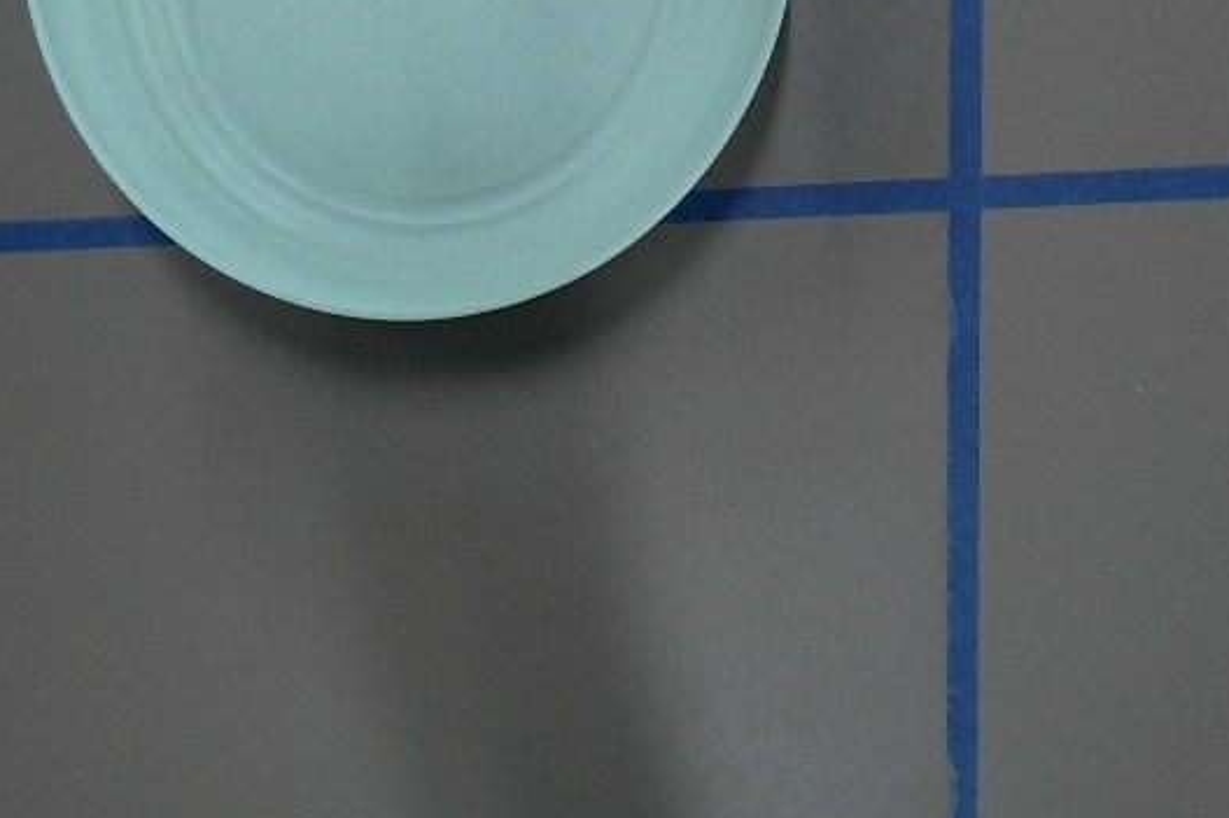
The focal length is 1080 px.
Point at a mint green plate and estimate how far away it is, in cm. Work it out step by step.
Position in the image: (383, 110)
Edge pixels: (71, 113), (742, 113)
Apparent size = 742 - 71 = 671 px
Actual size ≈ 20.2 cm
Distance from the camera = focal length * actual size / apparent size = 1080 * 20.2 / 671 = 32.5 cm
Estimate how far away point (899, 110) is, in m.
0.338
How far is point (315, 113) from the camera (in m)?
0.346
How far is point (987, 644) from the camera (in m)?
0.353
